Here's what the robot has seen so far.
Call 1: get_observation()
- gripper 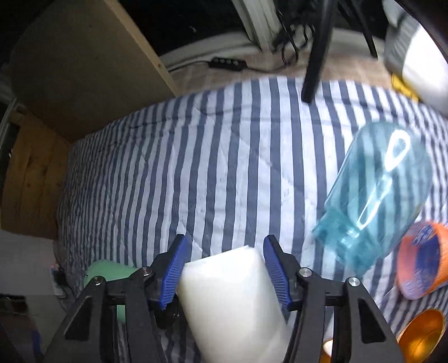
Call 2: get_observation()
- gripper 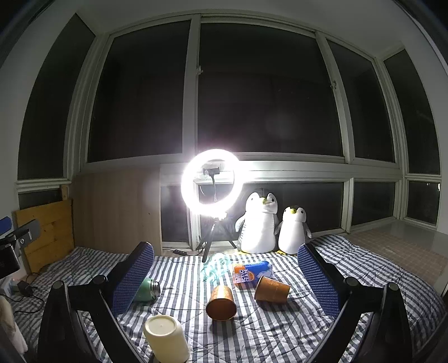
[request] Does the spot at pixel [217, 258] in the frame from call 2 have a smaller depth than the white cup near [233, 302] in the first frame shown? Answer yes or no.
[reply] No.
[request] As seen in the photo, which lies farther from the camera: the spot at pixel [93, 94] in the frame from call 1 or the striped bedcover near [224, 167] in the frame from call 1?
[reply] The spot at pixel [93, 94] in the frame from call 1.
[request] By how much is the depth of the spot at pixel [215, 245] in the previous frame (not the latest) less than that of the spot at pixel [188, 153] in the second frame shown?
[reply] 0.594 metres.
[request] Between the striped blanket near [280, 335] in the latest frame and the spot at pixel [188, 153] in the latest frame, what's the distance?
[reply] 0.752 metres.
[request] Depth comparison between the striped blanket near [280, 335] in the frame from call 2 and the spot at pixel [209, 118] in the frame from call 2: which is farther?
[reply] The spot at pixel [209, 118] in the frame from call 2.
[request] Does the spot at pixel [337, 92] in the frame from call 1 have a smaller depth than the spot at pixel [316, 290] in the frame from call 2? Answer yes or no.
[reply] No.
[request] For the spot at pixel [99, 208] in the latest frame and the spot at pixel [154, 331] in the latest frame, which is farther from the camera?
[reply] The spot at pixel [99, 208] in the latest frame.
